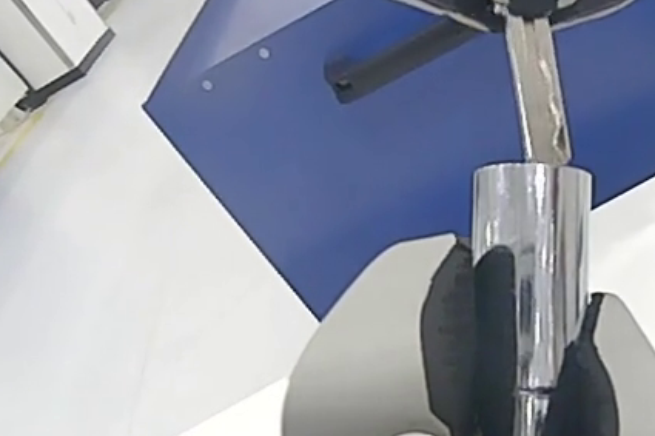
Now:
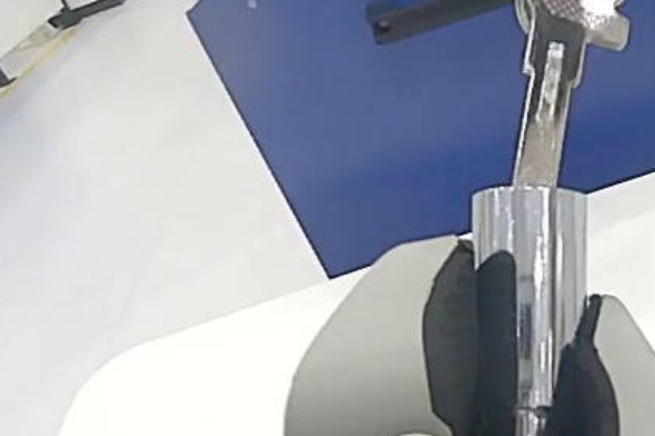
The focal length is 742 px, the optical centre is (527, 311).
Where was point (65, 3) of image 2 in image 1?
[29, 85]
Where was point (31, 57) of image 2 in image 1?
[5, 144]
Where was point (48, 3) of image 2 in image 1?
[12, 88]
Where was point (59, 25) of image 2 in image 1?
[27, 107]
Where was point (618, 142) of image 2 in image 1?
[607, 154]
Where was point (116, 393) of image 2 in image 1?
out of view
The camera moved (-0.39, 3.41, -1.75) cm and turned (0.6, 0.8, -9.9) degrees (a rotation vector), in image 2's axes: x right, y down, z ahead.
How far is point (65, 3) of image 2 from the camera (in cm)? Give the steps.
Same point in image 1: (29, 85)
Lens distortion: too large to triangulate
Depth ≈ 547.4 cm
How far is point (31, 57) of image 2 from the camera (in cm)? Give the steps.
Same point in image 1: (5, 144)
Lens distortion: too large to triangulate
Depth ≈ 497.1 cm
